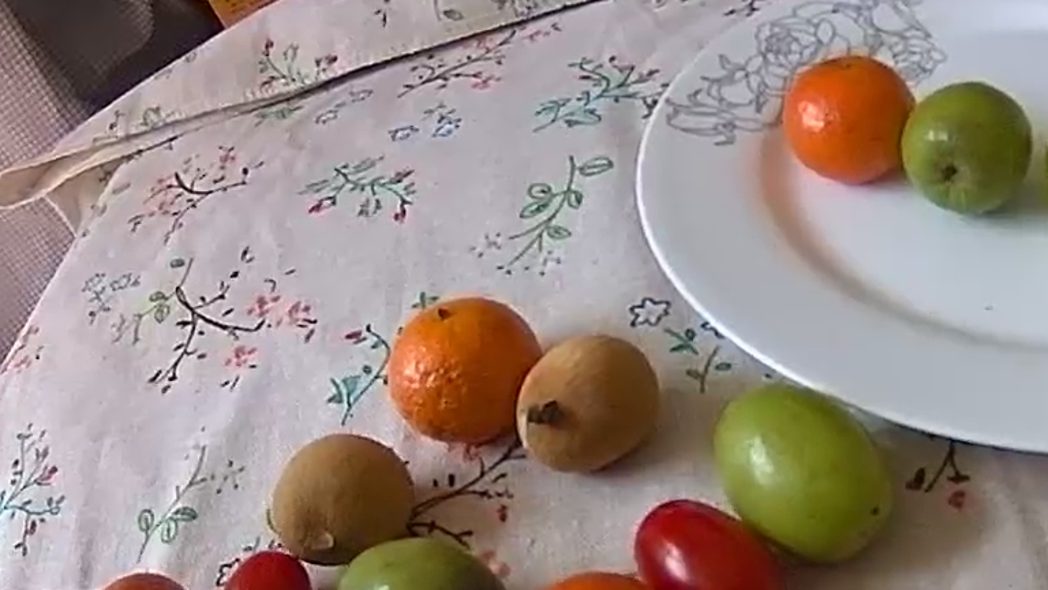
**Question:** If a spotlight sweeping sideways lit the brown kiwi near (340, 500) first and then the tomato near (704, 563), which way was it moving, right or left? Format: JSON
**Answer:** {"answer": "right"}

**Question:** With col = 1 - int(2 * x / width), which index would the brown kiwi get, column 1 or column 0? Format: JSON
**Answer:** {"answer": "column 1"}

